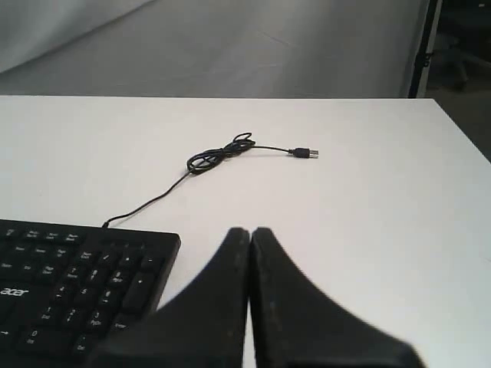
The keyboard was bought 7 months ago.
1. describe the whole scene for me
A black Acer keyboard sits at the left edge of a white table, partly out of frame. Its cable runs away from it to a bundled coil and ends in a USB plug near the back. Dark gripper fingers show at the bottom, and there's a grey panel behind the table.
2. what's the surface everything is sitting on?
A plain white tabletop
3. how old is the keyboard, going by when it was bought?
It was bought 7 months ago.
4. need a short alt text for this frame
Black keyboard and its USB cable on a desk
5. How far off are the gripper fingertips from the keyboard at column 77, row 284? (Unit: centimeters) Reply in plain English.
I estimate 22.5 cm.
